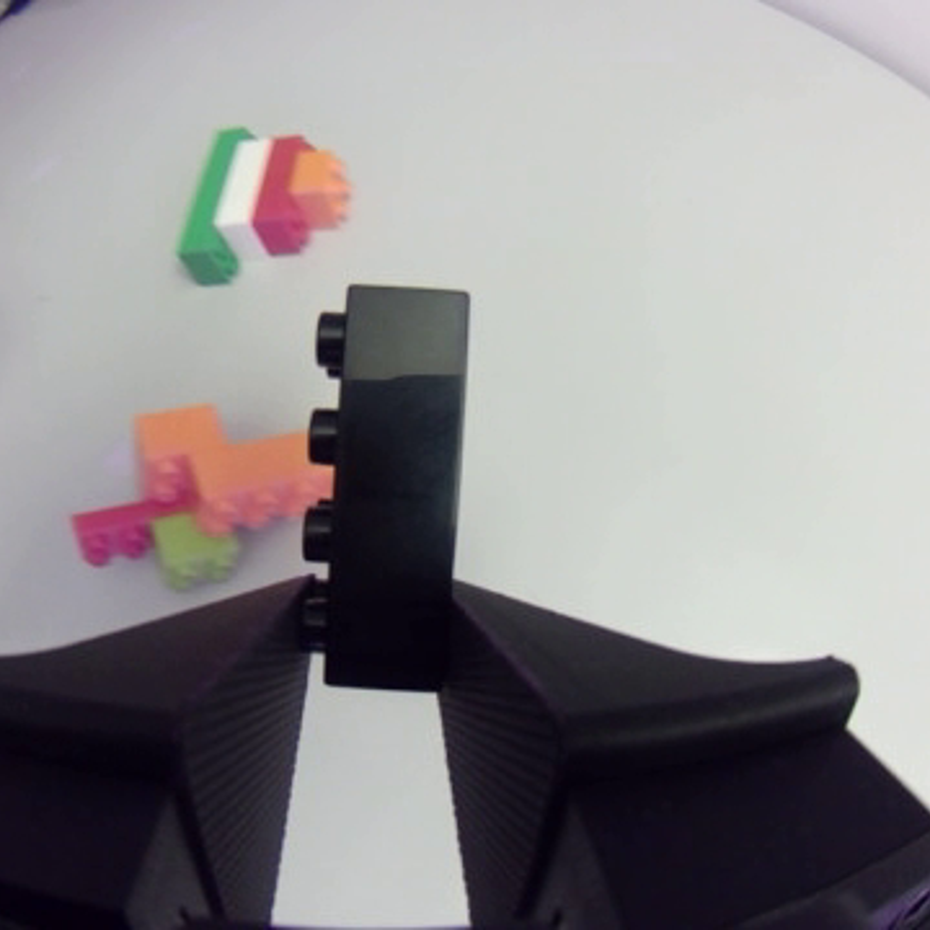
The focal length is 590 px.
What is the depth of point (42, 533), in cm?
27.3
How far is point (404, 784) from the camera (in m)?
0.203
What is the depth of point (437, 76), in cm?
33.2
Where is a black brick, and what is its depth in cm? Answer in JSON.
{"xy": [391, 479], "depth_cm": 10.3}
